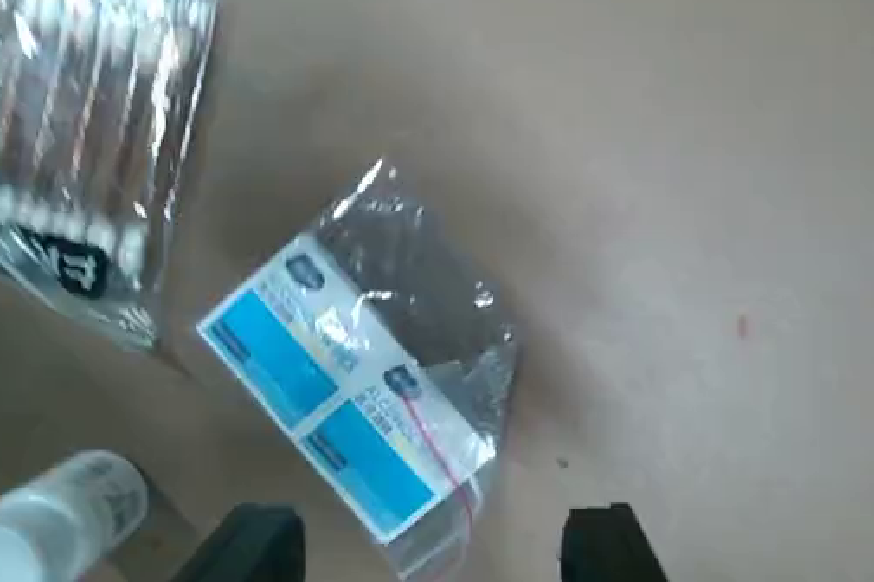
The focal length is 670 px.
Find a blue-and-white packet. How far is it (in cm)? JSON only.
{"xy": [374, 385], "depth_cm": 24.6}
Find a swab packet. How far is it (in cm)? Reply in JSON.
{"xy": [82, 127], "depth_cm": 23.5}
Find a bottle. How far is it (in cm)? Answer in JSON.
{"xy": [32, 537], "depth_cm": 19.4}
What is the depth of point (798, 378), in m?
0.246
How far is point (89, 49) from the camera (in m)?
0.232
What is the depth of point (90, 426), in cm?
24.9
